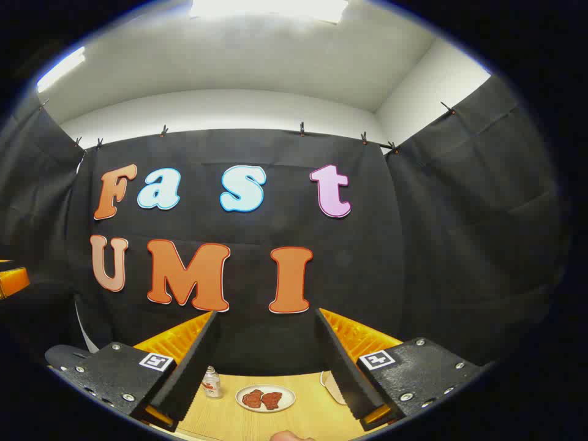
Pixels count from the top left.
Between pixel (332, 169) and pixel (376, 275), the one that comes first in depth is pixel (376, 275).
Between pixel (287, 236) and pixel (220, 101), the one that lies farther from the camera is pixel (220, 101).
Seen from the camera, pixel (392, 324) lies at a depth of 0.724 m.
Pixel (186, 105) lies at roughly 1.544 m from the camera.
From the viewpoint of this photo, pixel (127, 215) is 0.645 m away.
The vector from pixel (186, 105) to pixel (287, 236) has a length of 2.005 m.
